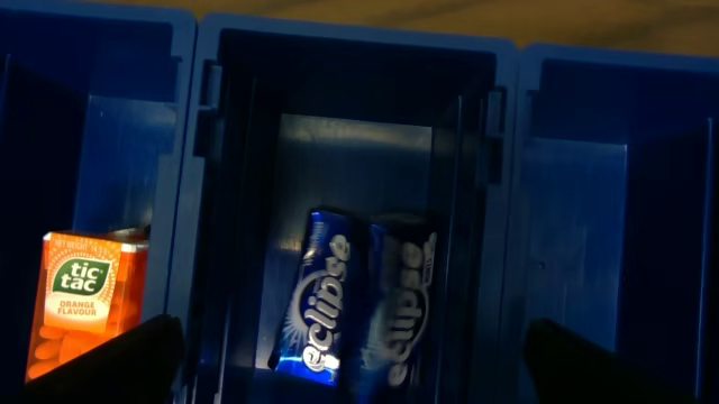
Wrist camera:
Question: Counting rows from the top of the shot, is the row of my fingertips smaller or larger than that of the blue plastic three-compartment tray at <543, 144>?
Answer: Larger

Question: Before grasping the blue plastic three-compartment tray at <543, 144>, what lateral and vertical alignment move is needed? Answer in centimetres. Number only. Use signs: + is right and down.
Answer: 9.4, -1.2

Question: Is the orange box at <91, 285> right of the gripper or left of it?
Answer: left

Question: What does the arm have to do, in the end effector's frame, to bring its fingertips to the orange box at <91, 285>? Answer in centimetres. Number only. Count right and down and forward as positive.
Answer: -10.5, 2.1, 3.6

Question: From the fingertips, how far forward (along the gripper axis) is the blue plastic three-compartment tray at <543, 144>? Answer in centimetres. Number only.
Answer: 11.2

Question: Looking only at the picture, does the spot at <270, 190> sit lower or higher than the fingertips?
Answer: Higher

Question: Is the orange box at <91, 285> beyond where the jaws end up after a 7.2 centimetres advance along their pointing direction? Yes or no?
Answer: No

